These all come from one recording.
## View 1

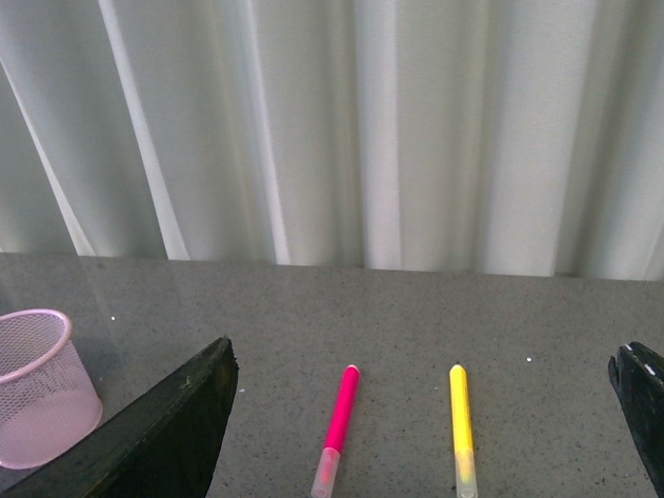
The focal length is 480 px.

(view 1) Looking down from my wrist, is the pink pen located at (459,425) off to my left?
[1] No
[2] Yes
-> 1
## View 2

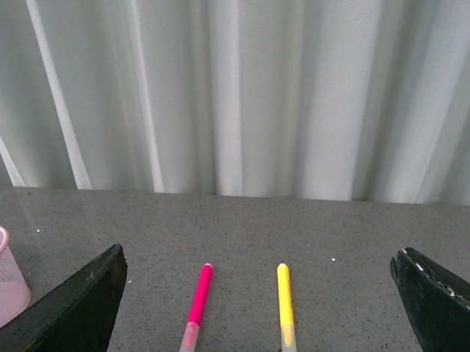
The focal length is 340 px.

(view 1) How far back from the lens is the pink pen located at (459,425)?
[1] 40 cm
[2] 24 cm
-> 1
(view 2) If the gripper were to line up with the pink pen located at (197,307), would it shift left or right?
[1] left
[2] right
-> 1
